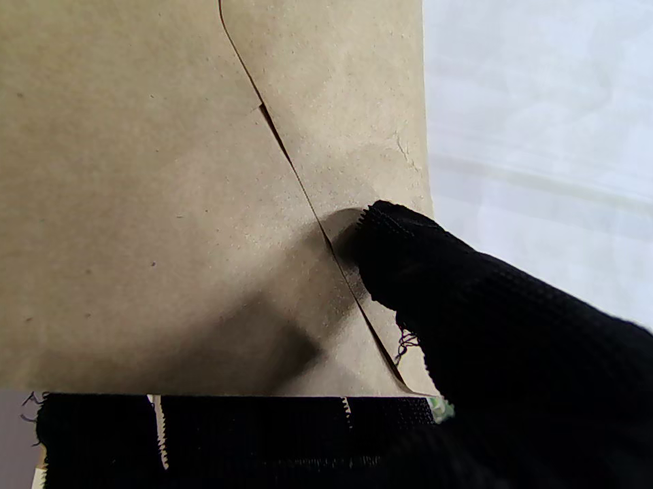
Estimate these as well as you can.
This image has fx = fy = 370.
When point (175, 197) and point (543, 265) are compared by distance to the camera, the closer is point (175, 197).
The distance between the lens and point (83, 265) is 64 mm.
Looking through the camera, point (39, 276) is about 60 mm away.
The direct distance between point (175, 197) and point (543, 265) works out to 623 mm.
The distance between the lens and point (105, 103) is 66 mm.
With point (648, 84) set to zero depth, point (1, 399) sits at -215 mm.
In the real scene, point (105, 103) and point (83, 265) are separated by 30 mm, point to point.
